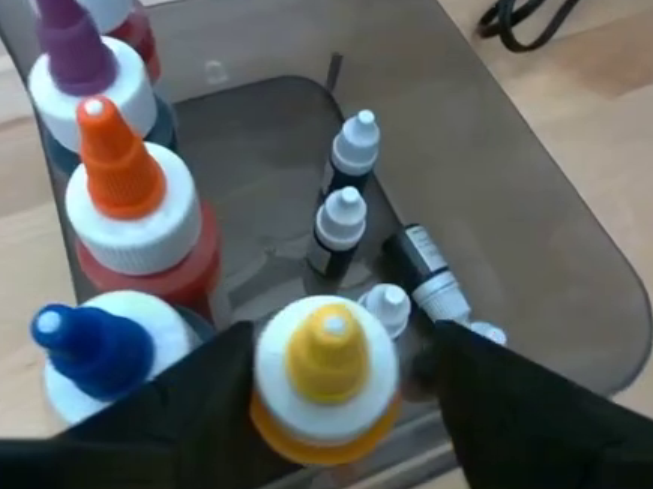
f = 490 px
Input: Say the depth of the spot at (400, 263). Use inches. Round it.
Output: 8 in.
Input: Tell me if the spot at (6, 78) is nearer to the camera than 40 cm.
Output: Yep.
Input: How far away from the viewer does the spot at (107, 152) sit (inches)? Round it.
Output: 3 in.
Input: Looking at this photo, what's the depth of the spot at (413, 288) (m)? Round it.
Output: 0.20 m.
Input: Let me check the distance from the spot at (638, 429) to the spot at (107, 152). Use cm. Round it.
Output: 9 cm.
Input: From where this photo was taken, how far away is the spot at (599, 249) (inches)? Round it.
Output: 9 in.
